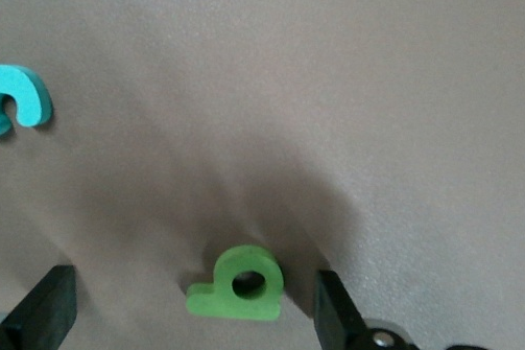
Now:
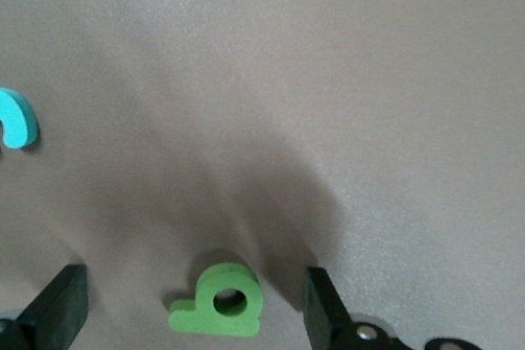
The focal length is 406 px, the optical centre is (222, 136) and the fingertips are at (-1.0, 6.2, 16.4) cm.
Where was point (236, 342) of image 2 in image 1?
[256, 326]
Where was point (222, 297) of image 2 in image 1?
[241, 280]
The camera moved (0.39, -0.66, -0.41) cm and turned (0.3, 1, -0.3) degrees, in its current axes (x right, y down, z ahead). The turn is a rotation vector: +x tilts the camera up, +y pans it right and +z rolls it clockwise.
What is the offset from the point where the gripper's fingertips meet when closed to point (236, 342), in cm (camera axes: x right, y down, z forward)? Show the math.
Same point in image 1: (256, 326)
Lens distortion: small
Without the rotation = (256, 326) rotated by (-0.3, -1, 0.3) degrees = (248, 329)
Parallax in y = 329 - 342 = -13 px
Pixels from centre = 329 - 136 = 193 px
Depth = (focal length * move down - pixels from centre * move ahead) / parallax = (406 * (-0.66) - 193 * (-0.41)) / (-13) = (-267.96 - (-79.13)) / (-13) = -188.83 / (-13) = 14.5 cm
Right of the camera = (x - centre x) * depth / focal length = (236 - 222) * 14.5 / 406 = 0.5 cm
Down from the camera = (y - centre y) * depth / focal length = (342 - 136) * 14.5 / 406 = 7.4 cm
Offset = (right, down, depth) - fingertips = (0.5, 7.4, 14.5) - (-1.0, 6.2, 16.4) = (1.5, 1.2, -1.9) cm
Is that point where the fingertips would close? maybe
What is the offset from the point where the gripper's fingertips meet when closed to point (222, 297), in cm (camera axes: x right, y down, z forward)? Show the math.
Same point in image 1: (241, 280)
Lens distortion: small
Without the rotation = (241, 280) rotated by (-0.3, -1, 0.3) degrees = (233, 282)
Parallax in y = 282 - 297 = -15 px
Pixels from centre = 282 - 136 = 146 px
Depth = (focal length * move down - pixels from centre * move ahead) / parallax = (406 * (-0.66) - 146 * (-0.41)) / (-15) = (-267.96 - (-59.86)) / (-15) = -208.1 / (-15) = 13.9 cm
Right of the camera = (x - centre x) * depth / focal length = (222 - 222) * 13.9 / 406 = 0.0 cm
Down from the camera = (y - centre y) * depth / focal length = (297 - 136) * 13.9 / 406 = 5.5 cm
Offset = (right, down, depth) - fingertips = (0.0, 5.5, 13.9) - (-1.0, 6.2, 16.4) = (1.0, -0.7, -2.5) cm
Is that point where the fingertips would close? yes
